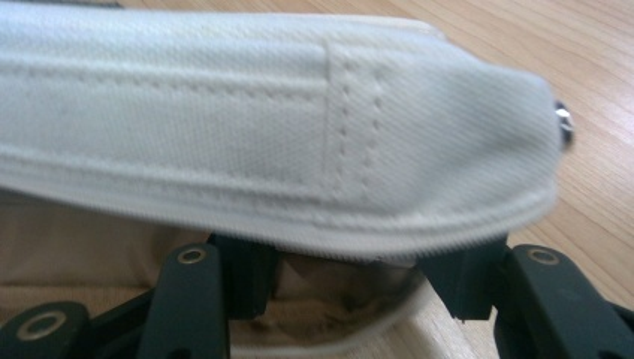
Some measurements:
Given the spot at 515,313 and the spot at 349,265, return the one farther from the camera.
the spot at 349,265

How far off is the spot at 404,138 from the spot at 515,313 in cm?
approximately 5 cm

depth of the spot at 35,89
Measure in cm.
approximately 5 cm

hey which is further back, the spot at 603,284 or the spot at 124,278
the spot at 603,284

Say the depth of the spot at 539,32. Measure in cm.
approximately 17 cm

